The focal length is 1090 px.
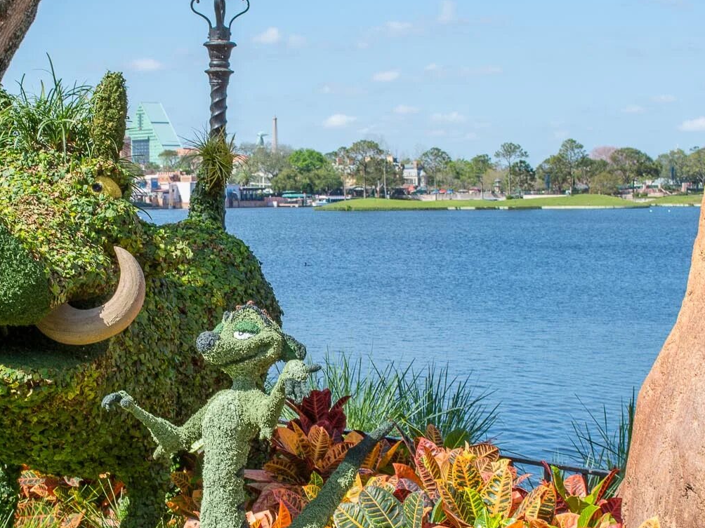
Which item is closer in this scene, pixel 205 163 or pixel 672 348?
pixel 672 348

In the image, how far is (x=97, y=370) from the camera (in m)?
4.42

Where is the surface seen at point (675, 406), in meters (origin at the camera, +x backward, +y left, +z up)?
(-4.54, -1.28, -0.58)

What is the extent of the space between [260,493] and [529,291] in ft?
96.7

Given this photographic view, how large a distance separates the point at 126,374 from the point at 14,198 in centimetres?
93

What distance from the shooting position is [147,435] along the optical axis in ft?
16.0

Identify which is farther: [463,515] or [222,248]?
[222,248]

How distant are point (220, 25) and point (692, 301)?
3.86m

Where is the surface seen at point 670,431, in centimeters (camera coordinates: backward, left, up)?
(-453, -126, -68)

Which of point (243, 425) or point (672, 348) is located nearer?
point (243, 425)

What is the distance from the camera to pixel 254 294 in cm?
589

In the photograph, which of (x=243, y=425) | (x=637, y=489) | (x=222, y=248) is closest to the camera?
(x=243, y=425)

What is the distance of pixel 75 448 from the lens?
461 cm

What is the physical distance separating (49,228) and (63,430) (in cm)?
88

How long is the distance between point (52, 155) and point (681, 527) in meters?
3.02

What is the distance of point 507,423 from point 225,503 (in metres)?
9.93

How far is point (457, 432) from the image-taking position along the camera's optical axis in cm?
627

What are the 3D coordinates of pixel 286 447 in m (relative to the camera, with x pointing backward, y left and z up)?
(-5.57, 0.34, -0.95)

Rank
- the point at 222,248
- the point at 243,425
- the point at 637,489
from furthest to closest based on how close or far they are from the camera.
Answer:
the point at 222,248 > the point at 637,489 > the point at 243,425

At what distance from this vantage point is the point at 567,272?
4347 cm

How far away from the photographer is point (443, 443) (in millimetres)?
6166

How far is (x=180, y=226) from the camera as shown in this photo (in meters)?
5.86

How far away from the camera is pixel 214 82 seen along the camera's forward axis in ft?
24.0
